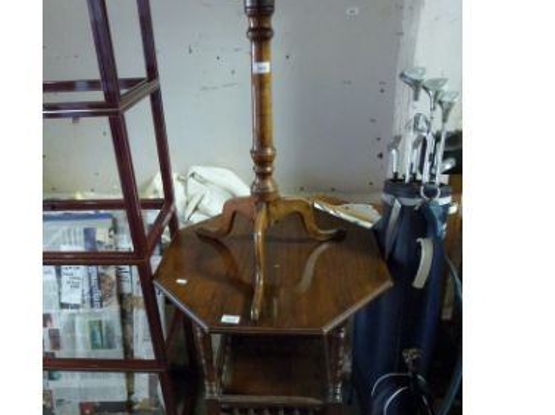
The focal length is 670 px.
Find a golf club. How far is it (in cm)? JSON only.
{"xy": [416, 87], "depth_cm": 163.8}
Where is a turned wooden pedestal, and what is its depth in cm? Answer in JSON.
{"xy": [260, 40], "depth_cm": 147.6}
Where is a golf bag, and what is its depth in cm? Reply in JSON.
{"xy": [405, 330], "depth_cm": 181.3}
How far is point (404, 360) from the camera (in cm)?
181.9
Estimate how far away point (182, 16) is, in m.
1.95
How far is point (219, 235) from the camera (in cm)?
179.8
